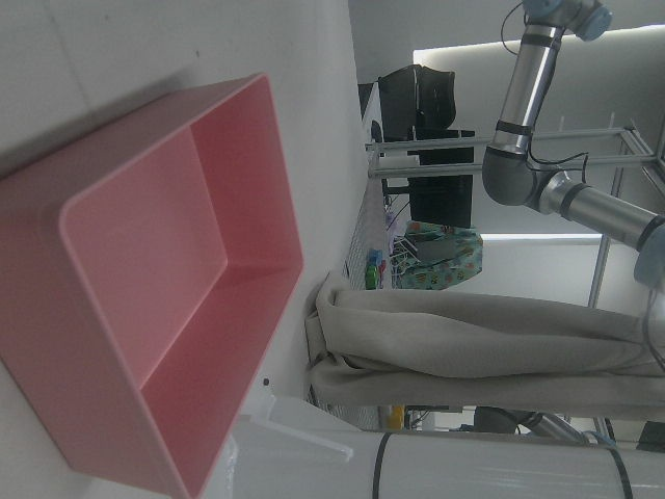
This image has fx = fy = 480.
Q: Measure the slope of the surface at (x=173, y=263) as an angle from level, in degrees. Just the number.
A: 0
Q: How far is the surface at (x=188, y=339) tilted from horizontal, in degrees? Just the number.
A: 88
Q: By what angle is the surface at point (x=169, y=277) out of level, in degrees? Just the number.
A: 0
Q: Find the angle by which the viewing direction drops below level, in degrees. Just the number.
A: 14
